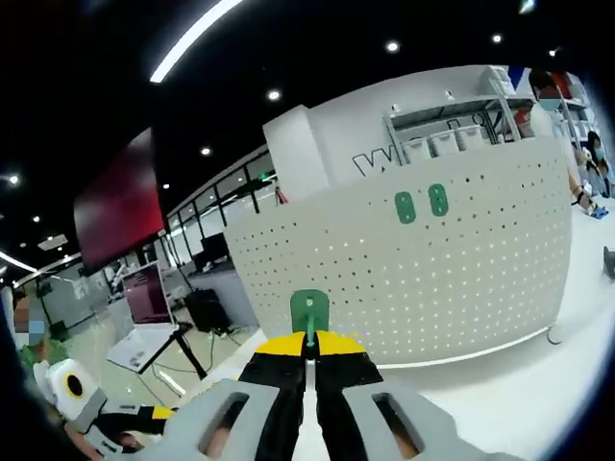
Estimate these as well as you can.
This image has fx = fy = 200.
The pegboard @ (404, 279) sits 288 mm from the camera.
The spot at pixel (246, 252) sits 415 mm from the camera.
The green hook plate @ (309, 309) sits 129 mm from the camera.
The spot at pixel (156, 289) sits 551 mm from the camera.
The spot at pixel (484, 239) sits 217 mm from the camera.
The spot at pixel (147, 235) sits 454 mm from the camera.
